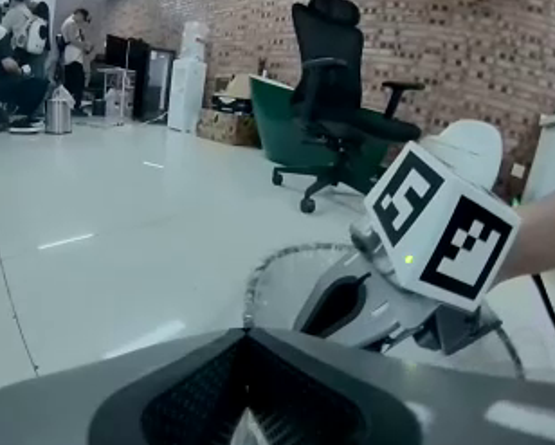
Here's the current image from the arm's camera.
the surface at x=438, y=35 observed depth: 170 centimetres
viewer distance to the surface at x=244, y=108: 241 centimetres
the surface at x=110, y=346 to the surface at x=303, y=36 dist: 150 centimetres
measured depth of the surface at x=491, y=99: 165 centimetres
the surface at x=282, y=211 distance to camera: 114 centimetres
